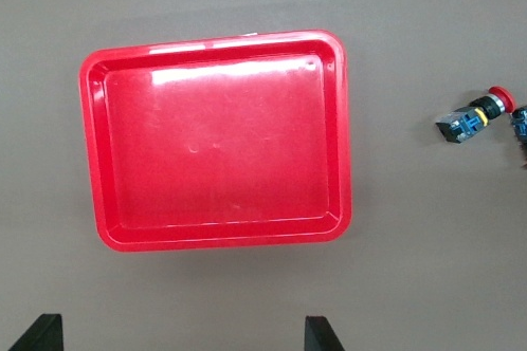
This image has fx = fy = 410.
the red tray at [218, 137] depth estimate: 54 centimetres.
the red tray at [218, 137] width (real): 33 centimetres.
